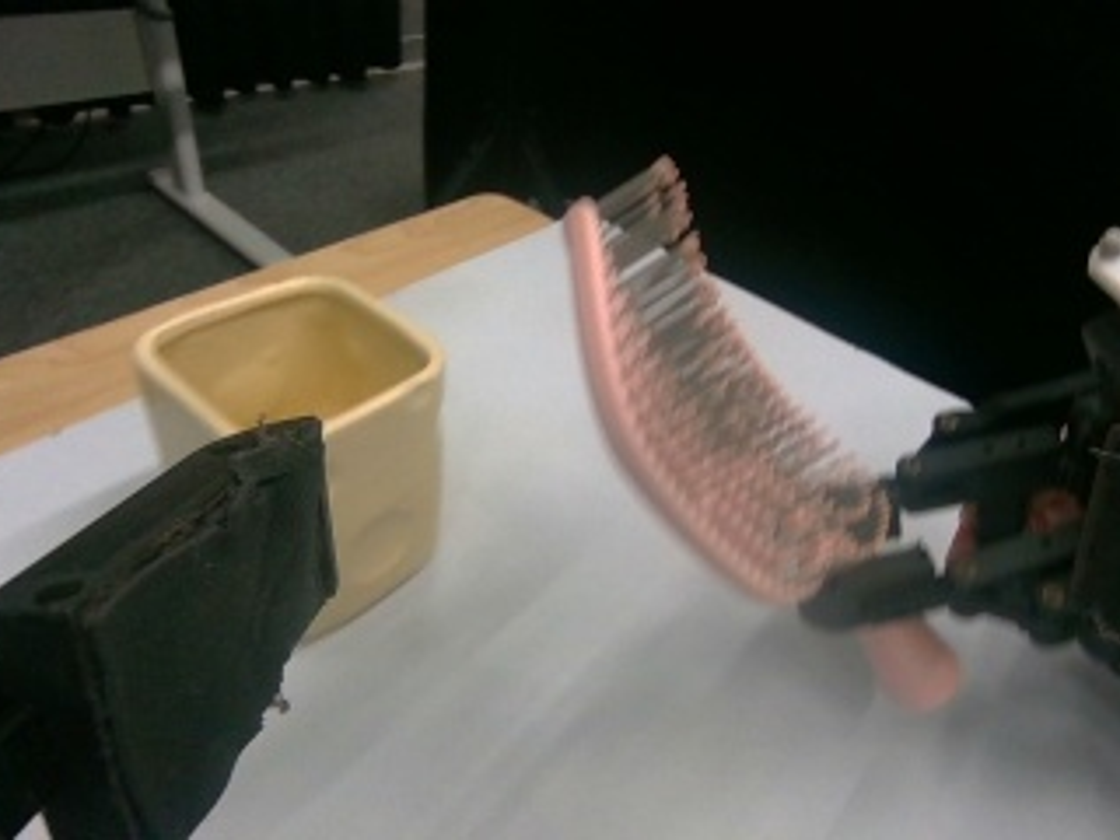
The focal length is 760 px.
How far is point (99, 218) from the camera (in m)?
1.561
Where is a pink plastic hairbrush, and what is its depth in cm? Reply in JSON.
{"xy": [771, 498], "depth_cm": 20.1}
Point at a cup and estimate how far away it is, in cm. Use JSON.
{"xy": [302, 348], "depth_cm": 30.8}
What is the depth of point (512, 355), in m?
0.462
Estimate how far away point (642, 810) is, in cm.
27.5
